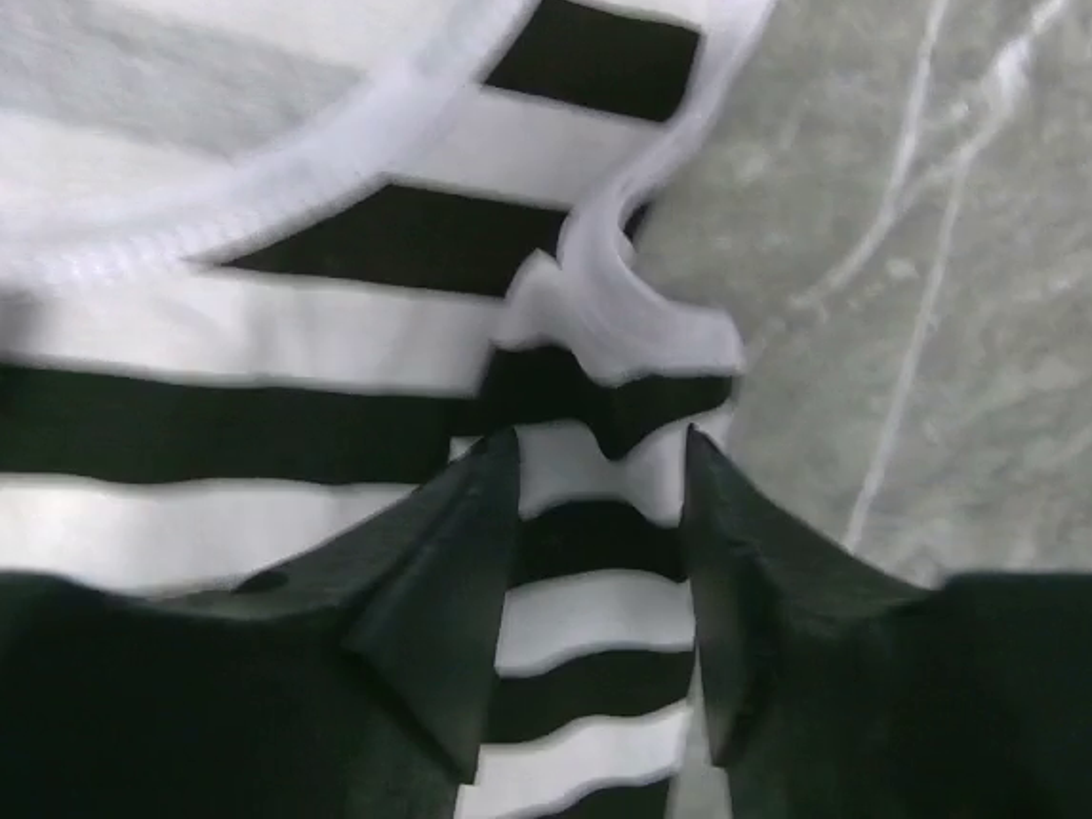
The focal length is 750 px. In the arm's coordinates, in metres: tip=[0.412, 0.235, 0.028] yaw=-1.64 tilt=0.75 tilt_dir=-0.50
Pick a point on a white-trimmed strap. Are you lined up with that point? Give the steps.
White-trimmed strap: pixel (629, 317)
Where the gripper would land if it went straight down: (584, 438)
Gap right in the image ≈ 0.009 m
Gap up in the image ≈ 0.026 m
Image right, in the arm's axes = (cos(yaw), sin(yaw)) = (cos(-1.64), sin(-1.64)) = (-0.069, -0.998)
Image up, in the arm's axes = (-sin(yaw), cos(yaw)) = (0.998, -0.069)
Move = gap right · image right + gap up · image up = 0.009 · (-0.069, -0.998) + 0.026 · (0.998, -0.069) = (0.025, -0.011) m
New position = tip + move = (0.412, 0.235) + (0.025, -0.011) = (0.437, 0.224) m
Length of the move = √(0.025² + (-0.011)²) = 0.027 m
Lined up (within 0.02 m)? 0.027 ≥ 0.02, so no
